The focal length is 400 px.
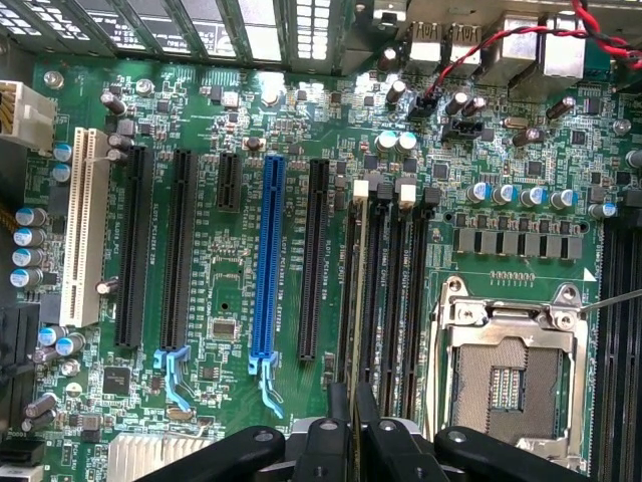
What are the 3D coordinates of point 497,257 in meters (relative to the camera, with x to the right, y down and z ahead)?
(0.085, 0.006, 0.189)

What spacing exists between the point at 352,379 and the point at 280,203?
8.8 centimetres

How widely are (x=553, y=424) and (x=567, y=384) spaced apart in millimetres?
20

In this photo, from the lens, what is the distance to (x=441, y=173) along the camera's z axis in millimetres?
189

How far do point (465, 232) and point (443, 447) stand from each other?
113 millimetres

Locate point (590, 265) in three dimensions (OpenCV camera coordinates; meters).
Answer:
(0.132, 0.010, 0.191)

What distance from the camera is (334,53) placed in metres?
0.170

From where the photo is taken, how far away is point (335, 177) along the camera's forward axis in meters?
0.188

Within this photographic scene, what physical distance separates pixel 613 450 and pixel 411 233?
14.3 centimetres

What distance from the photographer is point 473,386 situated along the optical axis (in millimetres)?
186

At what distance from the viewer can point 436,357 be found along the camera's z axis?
18.6 centimetres

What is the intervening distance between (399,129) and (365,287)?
7.8 centimetres

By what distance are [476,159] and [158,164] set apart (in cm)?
15.2

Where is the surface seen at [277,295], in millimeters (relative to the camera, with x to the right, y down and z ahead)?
(-20, 24, 186)

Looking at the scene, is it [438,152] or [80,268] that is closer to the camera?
[80,268]

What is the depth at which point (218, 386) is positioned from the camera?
0.605 feet

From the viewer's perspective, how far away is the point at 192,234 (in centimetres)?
18.4

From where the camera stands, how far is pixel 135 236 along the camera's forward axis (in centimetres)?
17.9

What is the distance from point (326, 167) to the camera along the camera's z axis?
181 millimetres
